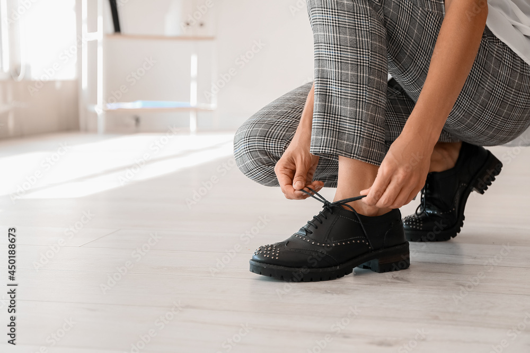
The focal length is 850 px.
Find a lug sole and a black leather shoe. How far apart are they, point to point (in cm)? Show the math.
Lug sole: at (342, 270), depth ~ 134.9 cm
Black leather shoe: at (336, 245), depth ~ 134.3 cm
Gap in the image plane ~ 4.1 cm
Depth gap = 134.9 - 134.3 = 0.6 cm
Straight-line distance = sqrt(gap in the image plane**2 + depth gap**2) = sqrt(4.1**2 + 0.6**2) = 4.1 cm
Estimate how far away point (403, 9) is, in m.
1.368
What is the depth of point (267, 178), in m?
1.620
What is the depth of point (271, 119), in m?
1.609
